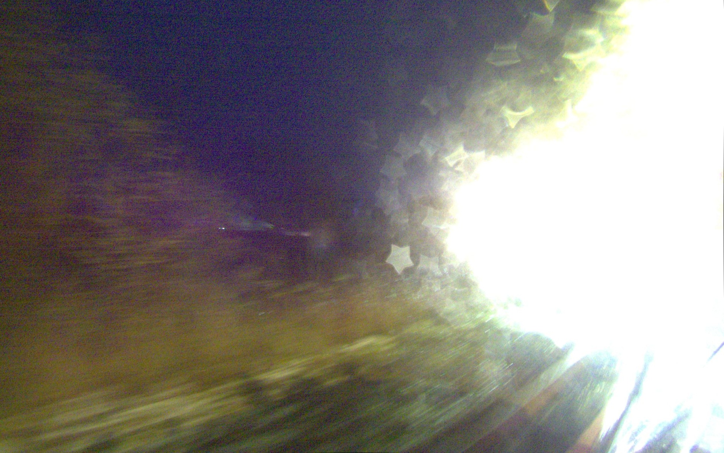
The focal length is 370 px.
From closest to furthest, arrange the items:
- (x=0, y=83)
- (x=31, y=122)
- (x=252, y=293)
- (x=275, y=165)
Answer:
(x=0, y=83)
(x=31, y=122)
(x=252, y=293)
(x=275, y=165)

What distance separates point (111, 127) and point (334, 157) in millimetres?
58101

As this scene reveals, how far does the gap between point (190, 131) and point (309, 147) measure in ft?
169

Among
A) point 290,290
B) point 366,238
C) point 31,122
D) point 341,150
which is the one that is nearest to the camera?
point 31,122

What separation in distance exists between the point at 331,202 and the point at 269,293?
8247mm

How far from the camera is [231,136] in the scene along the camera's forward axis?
11.5 metres

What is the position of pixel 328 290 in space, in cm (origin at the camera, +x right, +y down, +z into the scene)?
(-210, 477, 2735)

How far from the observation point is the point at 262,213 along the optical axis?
47397 millimetres

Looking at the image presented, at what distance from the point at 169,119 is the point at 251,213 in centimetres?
4917

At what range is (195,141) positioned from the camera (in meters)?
9.50

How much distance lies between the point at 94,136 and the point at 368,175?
188 feet

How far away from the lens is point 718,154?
45937mm

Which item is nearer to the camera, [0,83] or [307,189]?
[0,83]

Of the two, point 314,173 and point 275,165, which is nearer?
point 314,173

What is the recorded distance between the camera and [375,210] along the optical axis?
4135cm

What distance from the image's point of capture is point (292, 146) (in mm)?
47844

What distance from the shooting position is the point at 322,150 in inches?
2411

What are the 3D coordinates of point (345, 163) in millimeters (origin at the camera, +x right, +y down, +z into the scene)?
(-1777, -9080, 59953)

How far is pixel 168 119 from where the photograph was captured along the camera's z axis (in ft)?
19.4

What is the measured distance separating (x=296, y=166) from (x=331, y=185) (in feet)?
77.0

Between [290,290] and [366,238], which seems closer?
[290,290]

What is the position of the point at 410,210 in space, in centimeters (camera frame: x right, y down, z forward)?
(350, -78, 2482)

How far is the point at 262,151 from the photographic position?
50.0 m
